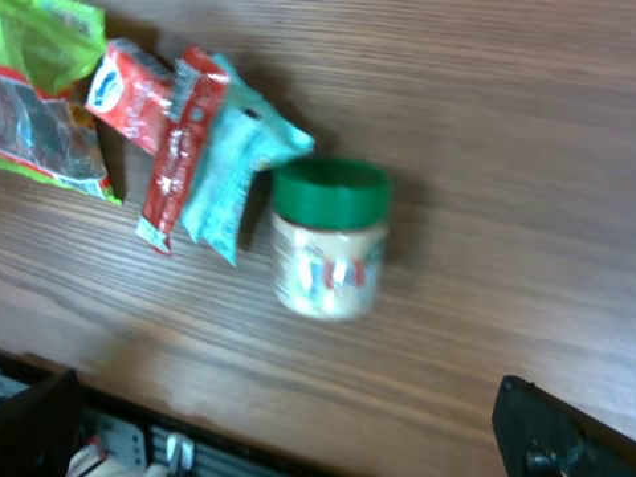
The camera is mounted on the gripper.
Relative to the gripper, how far over to the left or right is the green plastic snack packet at pixel (31, 40)?
Answer:
left: 6.4 inches
What's the depth to the green plastic snack packet at pixel (31, 40)?
Answer:
10.5 inches
From the gripper's perspective, how far above or below its aim is the green plastic snack packet at pixel (31, 40)?
Answer:
up: 2.9 inches
